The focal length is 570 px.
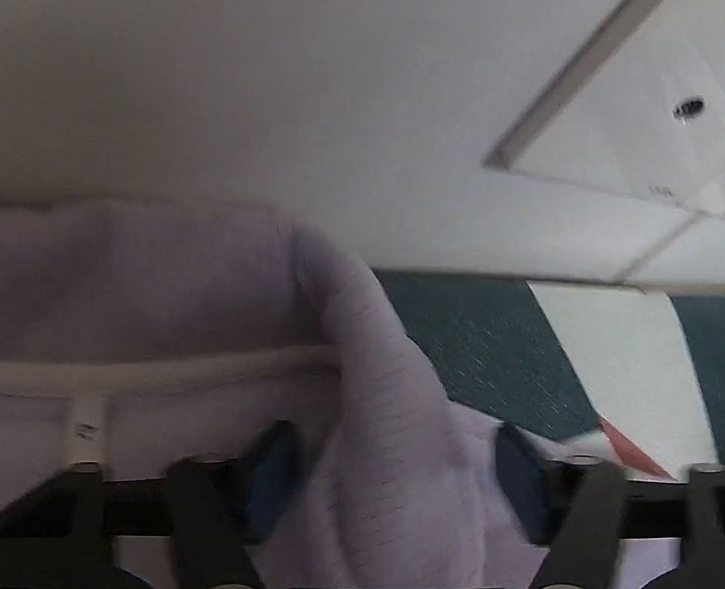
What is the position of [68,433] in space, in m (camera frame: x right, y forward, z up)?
(-0.085, 0.144, -0.039)

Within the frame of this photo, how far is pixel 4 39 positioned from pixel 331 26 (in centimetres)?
9.6

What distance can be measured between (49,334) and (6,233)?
0.112 ft

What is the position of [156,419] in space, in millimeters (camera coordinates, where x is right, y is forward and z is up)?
(-62, 160, -37)

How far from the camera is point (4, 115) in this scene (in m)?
0.147

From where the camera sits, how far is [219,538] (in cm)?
7.7

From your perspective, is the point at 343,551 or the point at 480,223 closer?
the point at 343,551

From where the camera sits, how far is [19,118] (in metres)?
0.150

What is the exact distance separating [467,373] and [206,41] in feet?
0.511

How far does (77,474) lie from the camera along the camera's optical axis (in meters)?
0.094

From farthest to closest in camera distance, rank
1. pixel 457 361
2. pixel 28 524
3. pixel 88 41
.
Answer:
pixel 457 361
pixel 88 41
pixel 28 524

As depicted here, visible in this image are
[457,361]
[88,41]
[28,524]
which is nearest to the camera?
[28,524]

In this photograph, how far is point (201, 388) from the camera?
170 millimetres

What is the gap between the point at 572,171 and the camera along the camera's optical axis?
0.220 metres

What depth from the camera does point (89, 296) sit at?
162mm

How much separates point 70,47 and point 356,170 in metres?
0.113

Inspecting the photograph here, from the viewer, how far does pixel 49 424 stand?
0.144 metres

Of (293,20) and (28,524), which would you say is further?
(293,20)

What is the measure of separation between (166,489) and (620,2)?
184mm

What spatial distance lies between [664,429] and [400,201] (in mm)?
175

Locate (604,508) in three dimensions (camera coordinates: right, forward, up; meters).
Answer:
(0.039, 0.082, -0.035)

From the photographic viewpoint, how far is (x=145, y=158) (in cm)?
18.1
